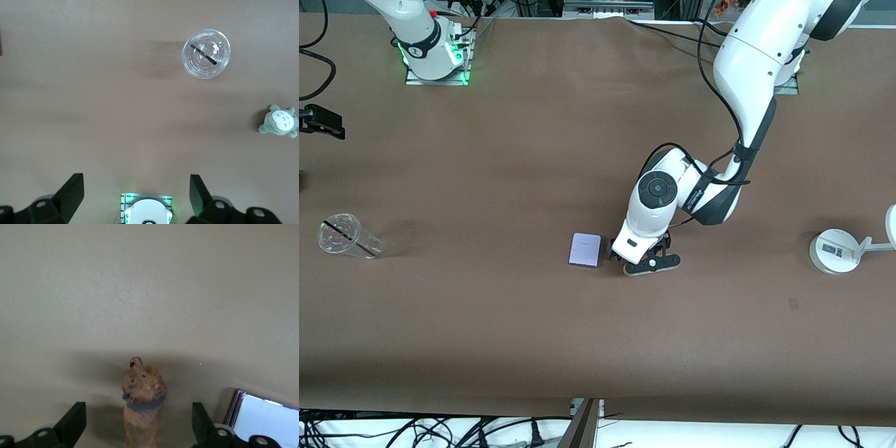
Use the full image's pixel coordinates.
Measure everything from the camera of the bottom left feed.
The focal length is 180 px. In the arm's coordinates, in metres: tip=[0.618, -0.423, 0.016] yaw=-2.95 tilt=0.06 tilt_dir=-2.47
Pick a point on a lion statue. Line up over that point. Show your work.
Lion statue: at (142, 410)
Spot straight below the gripper: (139, 406)
Offset right in the picture ≈ 0.003 m
Offset up in the picture ≈ 0.009 m, ignoring height (the point only appears below the landing spot because of the viewpoint)
Picture right, in the arm's axes = (cos(yaw), sin(yaw)) = (cos(-2.95), sin(-2.95)) = (-0.982, -0.190)
Picture up, in the arm's axes = (-sin(yaw), cos(yaw)) = (0.190, -0.982)
Move = offset right · picture right + offset up · picture up = 0.003 · (-0.982, -0.190) + 0.009 · (0.190, -0.982) = (-0.001, -0.009) m
Goal = tip + move = (0.618, -0.423) + (-0.001, -0.009) = (0.617, -0.432) m
Length of the move = √((-0.001)² + (-0.009)²) = 0.009 m
Lined up already (within 0.02 m)? 0.009 < 0.02, so yes
